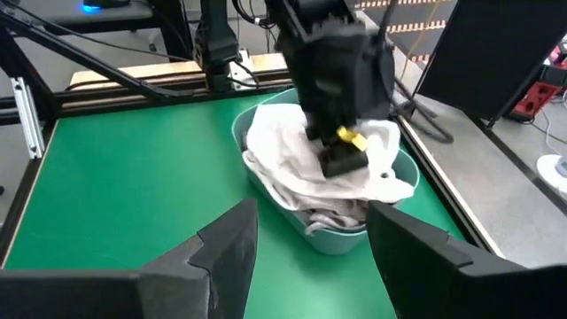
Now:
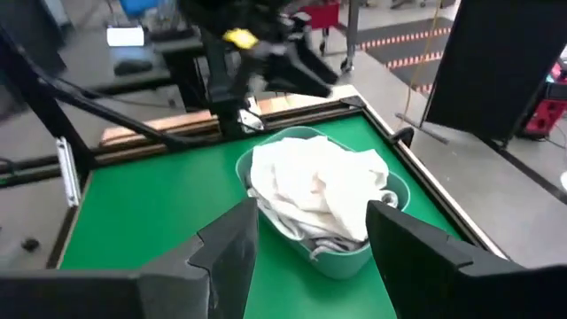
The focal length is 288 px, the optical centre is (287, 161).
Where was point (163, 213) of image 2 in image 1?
[140, 174]
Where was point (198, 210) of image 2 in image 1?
[180, 173]
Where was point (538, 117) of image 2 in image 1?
[527, 100]
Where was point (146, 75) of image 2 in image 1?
[123, 13]
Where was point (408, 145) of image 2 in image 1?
[408, 121]
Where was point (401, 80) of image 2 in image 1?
[398, 47]
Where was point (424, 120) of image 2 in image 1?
[417, 91]
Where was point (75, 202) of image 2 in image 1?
[38, 154]
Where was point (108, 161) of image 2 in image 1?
[77, 110]
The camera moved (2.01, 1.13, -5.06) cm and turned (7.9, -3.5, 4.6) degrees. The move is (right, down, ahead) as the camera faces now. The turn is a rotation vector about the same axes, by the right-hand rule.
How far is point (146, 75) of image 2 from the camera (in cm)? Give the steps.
In image 1: (123, 13)
Lens distortion: small
Without the rotation = (123, 13) rotated by (-7.9, 3.5, -4.6) degrees = (145, 75)
Disparity in x = 145 - 146 = -1 px, too small to triangulate
Estimated depth ~ 97.2 cm
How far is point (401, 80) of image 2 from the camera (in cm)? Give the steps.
In image 1: (398, 47)
Lens distortion: small
Without the rotation = (398, 47) rotated by (-7.9, 3.5, -4.6) degrees = (405, 80)
Disparity in x = 405 - 401 = 4 px, too small to triangulate
Estimated depth ~ 270.4 cm
